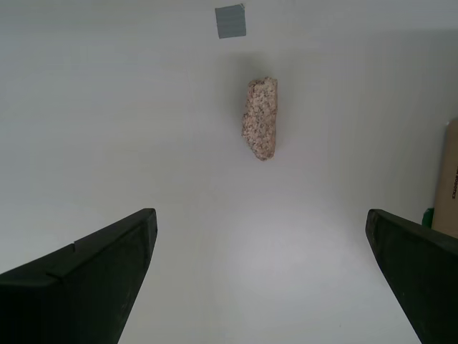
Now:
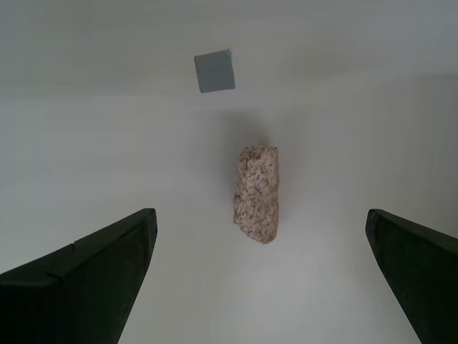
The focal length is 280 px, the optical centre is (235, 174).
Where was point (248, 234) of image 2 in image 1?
[252, 146]
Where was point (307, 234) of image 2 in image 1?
[298, 158]
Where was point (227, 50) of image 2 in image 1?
[242, 4]
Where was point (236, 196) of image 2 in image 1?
[244, 114]
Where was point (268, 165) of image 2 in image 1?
[269, 91]
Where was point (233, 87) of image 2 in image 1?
[245, 34]
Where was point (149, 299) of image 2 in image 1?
[171, 208]
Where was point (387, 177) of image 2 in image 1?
[363, 113]
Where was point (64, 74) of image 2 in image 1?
[112, 19]
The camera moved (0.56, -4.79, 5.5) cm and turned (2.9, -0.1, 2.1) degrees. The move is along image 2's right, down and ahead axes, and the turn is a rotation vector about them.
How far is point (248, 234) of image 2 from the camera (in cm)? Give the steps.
Match in image 1: (252, 146)
Lens distortion: small
Corrected for the turn = (252, 146) rotated by (-2.9, 0.1, -2.1) degrees = (252, 160)
Disparity in y = 160 − 234 = -74 px
Pixels from centre = 160 − 174 = -14 px
Depth = (focal length × move down − pixels from centre × move ahead) ÷ disparity = (280 × (-4.79) − (-14) × 5.5) ÷ (-74) = (-1341.2 − (-77)) ÷ (-74) = -1264.2 ÷ (-74) = 17.1 cm
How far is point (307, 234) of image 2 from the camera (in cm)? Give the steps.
Match in image 1: (298, 158)
Lens distortion: small
Corrected for the turn = (298, 158) rotated by (-2.9, 0.1, -2.1) degrees = (298, 170)
Disparity in y = 170 − 234 = -64 px
Pixels from centre = 170 − 174 = -4 px
Depth = (focal length × move down − pixels from centre × move ahead) ÷ disparity = (280 × (-4.79) − (-4) × 5.5) ÷ (-64) = (-1341.2 − (-22)) ÷ (-64) = -1319.2 ÷ (-64) = 20.6 cm
